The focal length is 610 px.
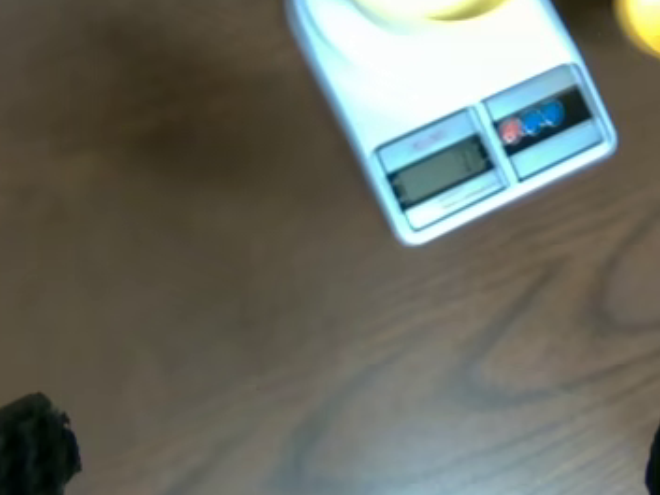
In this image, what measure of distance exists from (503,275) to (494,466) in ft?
0.36

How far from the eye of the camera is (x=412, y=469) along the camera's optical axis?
0.35 metres

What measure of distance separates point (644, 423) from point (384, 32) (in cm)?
27.8

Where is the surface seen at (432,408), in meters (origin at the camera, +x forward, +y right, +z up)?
(0.355, 0.060, -0.093)

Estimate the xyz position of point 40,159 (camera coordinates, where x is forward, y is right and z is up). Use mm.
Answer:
(372, -173, 53)

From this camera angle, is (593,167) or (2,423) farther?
(593,167)

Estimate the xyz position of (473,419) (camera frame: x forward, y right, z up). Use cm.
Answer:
(35.4, 8.4, -10.0)

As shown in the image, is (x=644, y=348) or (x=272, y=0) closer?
(x=644, y=348)

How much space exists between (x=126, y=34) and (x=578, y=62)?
286 millimetres

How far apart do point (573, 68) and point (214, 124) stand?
0.742 ft

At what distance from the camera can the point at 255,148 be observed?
14.79 inches

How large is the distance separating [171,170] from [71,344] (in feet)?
0.38

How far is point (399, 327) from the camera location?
0.36m

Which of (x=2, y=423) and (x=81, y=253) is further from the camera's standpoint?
(x=81, y=253)

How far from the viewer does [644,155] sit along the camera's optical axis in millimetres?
381

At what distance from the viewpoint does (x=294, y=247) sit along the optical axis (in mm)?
367

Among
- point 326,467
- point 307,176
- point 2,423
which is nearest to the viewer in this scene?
point 2,423

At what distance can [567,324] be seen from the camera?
14.31 inches

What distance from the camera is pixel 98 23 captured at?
38.6cm

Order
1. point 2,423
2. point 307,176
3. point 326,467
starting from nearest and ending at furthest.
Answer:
point 2,423 → point 326,467 → point 307,176

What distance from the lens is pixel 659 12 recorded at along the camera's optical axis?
29.7cm

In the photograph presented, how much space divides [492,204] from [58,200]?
25.8 cm

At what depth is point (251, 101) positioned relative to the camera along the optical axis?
380 millimetres
